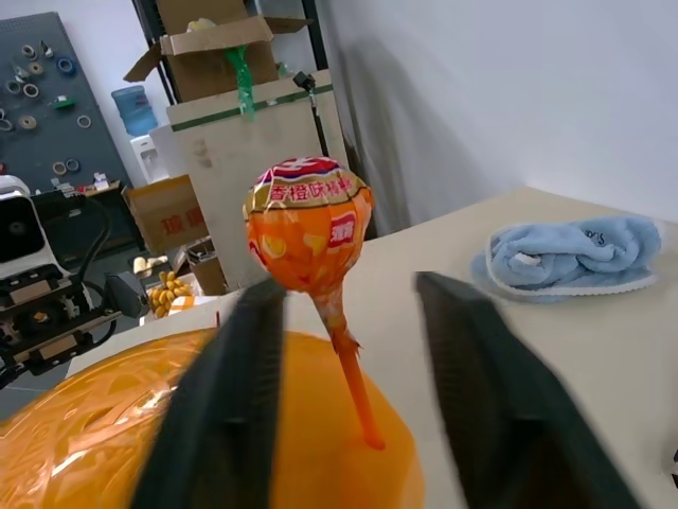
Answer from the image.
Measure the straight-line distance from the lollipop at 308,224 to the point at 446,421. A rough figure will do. Around 0.05 meters
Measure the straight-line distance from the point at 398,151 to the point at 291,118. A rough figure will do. Around 0.33 meters
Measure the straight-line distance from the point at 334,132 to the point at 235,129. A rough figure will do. Around 0.24 meters
